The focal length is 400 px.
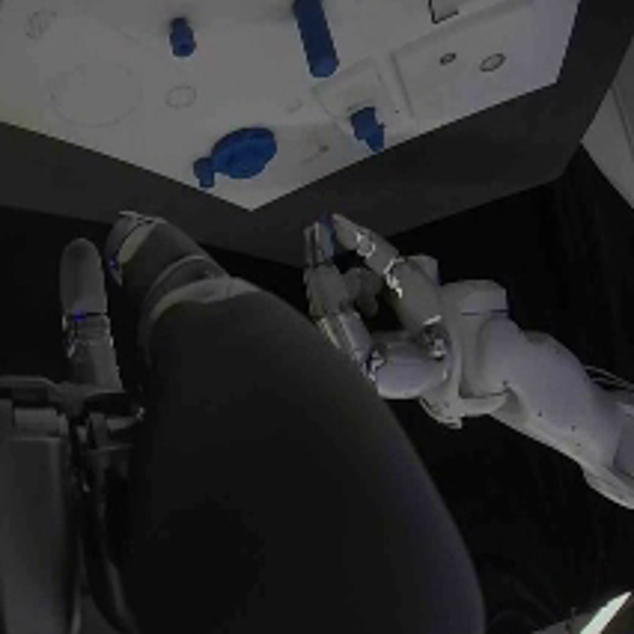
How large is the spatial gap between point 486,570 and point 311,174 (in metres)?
1.158

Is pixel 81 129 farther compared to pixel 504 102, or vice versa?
pixel 504 102

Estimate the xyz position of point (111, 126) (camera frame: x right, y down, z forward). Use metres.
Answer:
(-0.147, -0.120, 0.261)

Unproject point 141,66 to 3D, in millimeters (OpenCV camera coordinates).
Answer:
(-102, -130, 218)

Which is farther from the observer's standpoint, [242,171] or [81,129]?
[242,171]

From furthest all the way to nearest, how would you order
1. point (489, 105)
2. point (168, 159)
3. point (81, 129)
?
point (489, 105) > point (168, 159) > point (81, 129)

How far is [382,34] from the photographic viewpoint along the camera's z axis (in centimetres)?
26.8

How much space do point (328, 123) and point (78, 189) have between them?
0.244 meters

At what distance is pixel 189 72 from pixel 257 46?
0.158 feet

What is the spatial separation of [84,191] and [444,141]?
0.417m

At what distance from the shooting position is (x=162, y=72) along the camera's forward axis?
9.09 inches

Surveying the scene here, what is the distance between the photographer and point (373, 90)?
0.327 metres

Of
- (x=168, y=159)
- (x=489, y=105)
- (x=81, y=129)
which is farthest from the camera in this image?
(x=489, y=105)

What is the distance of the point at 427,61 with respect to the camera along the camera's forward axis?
300 millimetres

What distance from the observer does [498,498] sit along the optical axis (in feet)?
3.722

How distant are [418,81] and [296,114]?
108 mm

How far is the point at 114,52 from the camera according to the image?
0.197 metres

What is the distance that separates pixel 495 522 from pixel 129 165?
1.241 m

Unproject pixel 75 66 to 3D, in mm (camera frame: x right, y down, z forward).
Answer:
(-135, -126, 193)

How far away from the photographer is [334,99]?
1.064 feet

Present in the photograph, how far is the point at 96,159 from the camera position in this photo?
296 mm

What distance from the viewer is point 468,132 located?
0.478m
